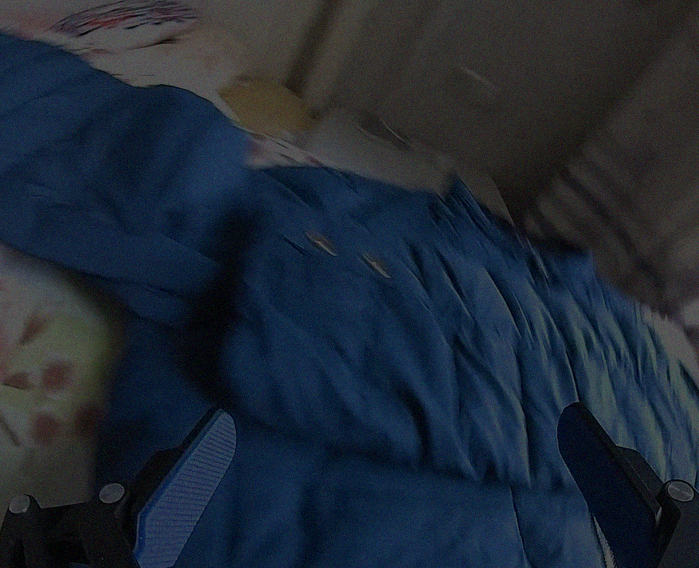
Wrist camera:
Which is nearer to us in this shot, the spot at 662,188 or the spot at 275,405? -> The spot at 275,405.
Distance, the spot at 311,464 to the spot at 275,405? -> About 1.1 inches, straight-line.
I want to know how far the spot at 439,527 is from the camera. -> About 5.3 inches from the camera.
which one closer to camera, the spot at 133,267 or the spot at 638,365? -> I'd say the spot at 133,267.
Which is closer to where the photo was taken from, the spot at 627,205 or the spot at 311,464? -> The spot at 311,464 is closest.
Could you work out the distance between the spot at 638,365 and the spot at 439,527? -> The distance is about 11.4 inches.
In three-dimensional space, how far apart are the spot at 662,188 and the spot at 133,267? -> 36.1 inches or so.
